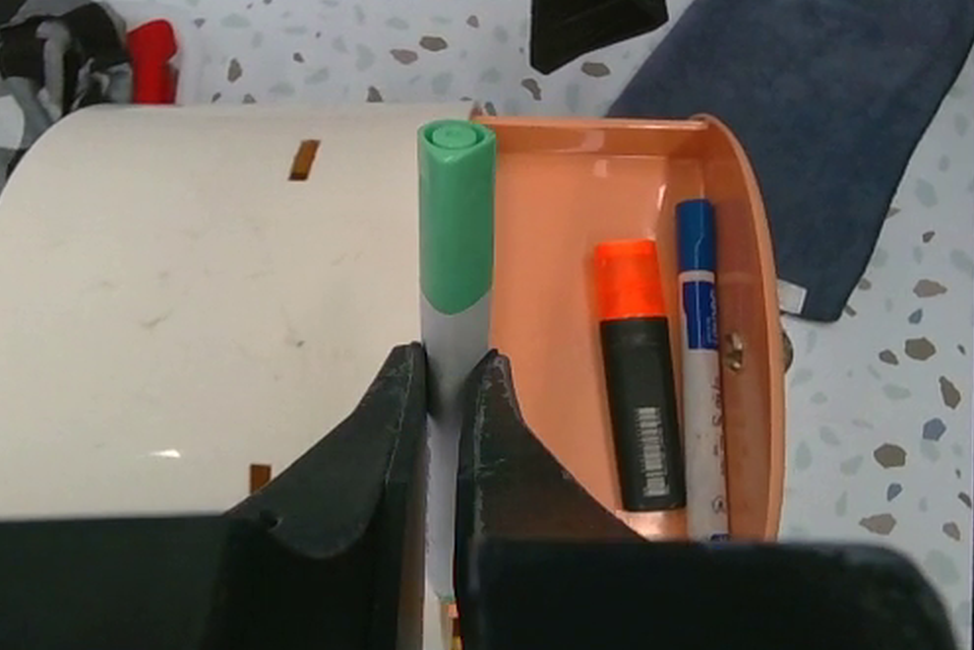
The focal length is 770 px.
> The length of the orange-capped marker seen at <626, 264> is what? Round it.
10 cm
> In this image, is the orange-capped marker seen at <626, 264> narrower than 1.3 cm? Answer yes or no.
no
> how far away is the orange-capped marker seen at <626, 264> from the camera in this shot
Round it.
31 cm
